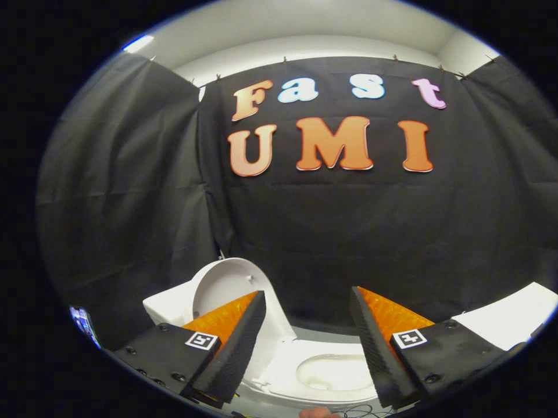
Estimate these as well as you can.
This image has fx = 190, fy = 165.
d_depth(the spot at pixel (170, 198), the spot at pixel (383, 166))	0.25 metres
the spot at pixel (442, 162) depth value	0.70 metres
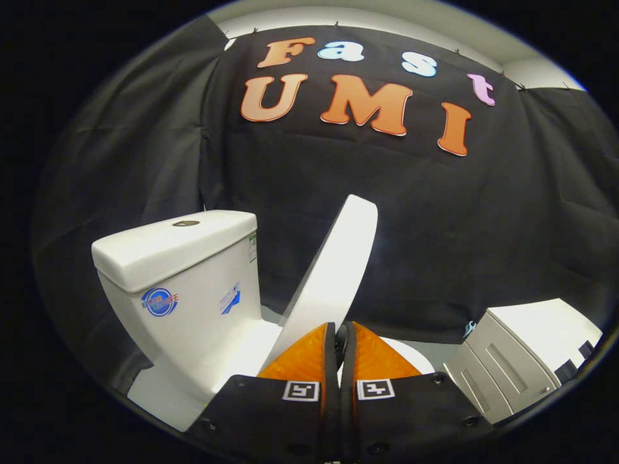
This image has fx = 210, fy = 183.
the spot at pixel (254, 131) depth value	1.03 metres
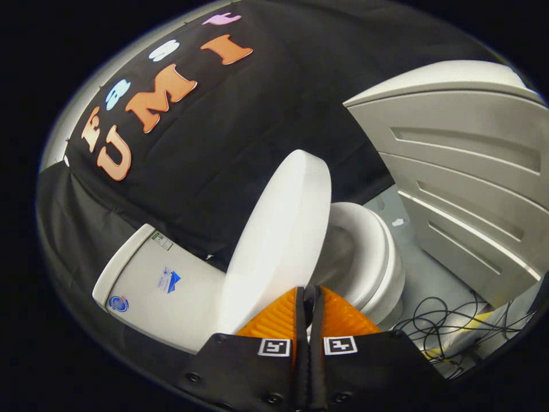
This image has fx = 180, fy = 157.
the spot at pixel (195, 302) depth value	0.46 metres
